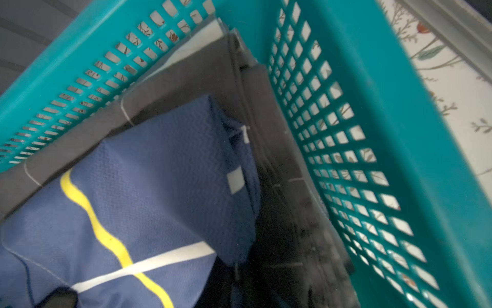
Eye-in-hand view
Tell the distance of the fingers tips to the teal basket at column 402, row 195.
7.8 centimetres

